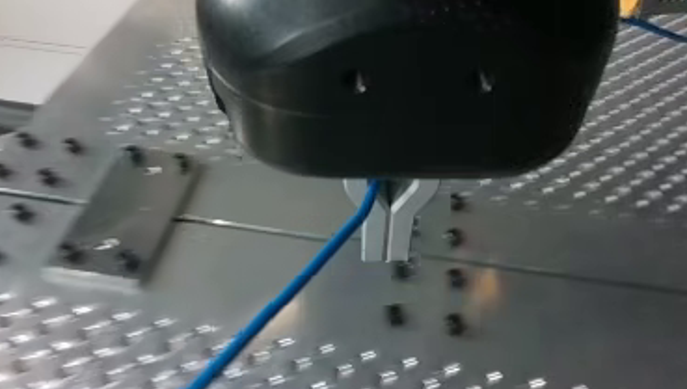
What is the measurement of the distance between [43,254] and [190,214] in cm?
7.7

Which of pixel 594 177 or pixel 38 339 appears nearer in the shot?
pixel 38 339

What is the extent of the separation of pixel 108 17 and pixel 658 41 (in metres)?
1.510

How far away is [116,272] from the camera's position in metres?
0.286

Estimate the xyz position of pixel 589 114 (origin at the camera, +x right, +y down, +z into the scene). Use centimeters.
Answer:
(18.5, -6.0, 43.0)

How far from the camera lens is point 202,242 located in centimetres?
31.0

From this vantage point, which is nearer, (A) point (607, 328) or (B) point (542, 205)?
(A) point (607, 328)

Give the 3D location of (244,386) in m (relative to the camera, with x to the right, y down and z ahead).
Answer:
(-0.044, 0.086, 0.250)

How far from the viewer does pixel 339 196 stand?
0.345 m

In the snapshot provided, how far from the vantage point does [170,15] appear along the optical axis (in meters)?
0.495

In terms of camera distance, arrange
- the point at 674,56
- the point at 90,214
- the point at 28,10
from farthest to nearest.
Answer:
the point at 28,10 > the point at 674,56 > the point at 90,214

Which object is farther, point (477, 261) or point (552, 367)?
point (477, 261)

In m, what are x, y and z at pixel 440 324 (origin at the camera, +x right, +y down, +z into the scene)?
(0.049, 0.066, 0.282)

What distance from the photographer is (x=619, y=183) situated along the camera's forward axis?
1.224ft

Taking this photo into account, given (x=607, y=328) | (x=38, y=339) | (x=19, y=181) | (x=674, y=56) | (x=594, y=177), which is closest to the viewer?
(x=38, y=339)

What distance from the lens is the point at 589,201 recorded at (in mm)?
358

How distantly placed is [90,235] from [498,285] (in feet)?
0.721

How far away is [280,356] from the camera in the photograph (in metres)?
0.262

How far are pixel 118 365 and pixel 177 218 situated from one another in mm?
95

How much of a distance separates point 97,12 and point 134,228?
153.9 centimetres

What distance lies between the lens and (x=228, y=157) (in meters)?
0.364

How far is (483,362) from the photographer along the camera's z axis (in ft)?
0.879

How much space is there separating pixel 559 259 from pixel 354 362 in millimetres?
137
